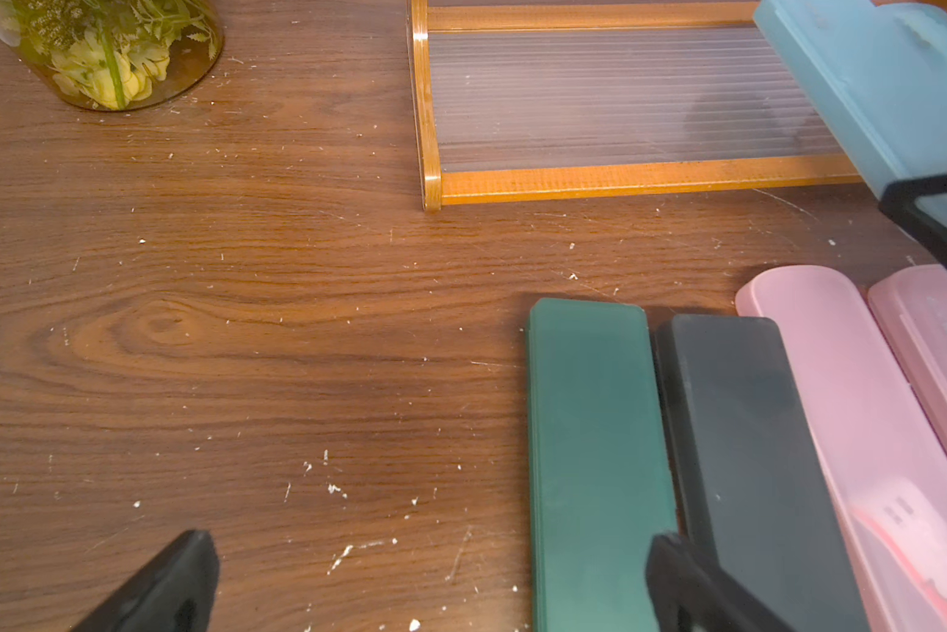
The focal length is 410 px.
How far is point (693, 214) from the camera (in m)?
0.315
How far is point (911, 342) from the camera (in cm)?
26.6
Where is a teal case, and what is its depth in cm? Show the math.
Pixel: (599, 473)
Opposite edges: (530, 472), (668, 469)
Apparent size = sqrt((668 - 530)^2 + (472 - 469)^2) = 138 px
True size: about 7.3 cm
Distance from the camera = focal length * true size / apparent size = 410 * 7.3 / 138 = 21.7 cm
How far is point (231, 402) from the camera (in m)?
0.243
